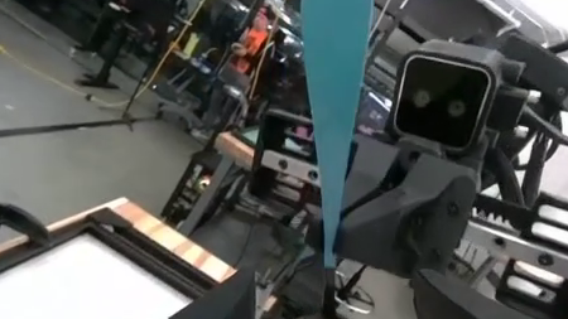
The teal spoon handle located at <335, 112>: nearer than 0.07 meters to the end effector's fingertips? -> yep
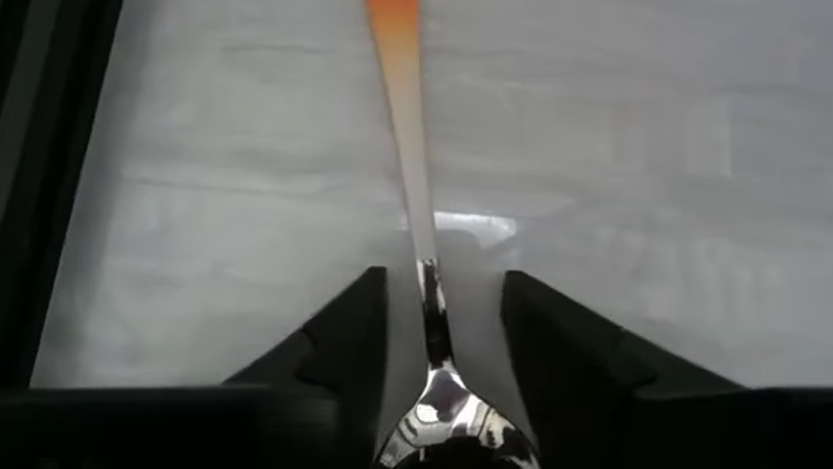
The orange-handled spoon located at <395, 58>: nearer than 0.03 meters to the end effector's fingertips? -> nope
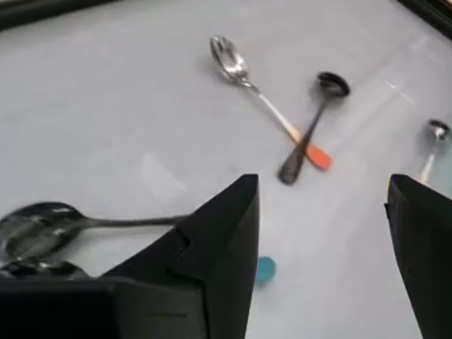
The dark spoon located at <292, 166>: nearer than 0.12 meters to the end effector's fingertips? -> nope
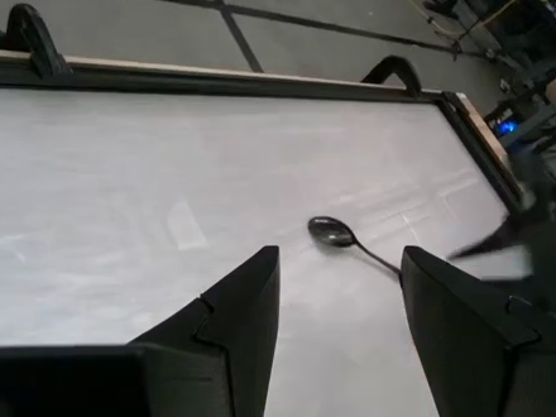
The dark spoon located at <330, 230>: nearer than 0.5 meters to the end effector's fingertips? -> yep
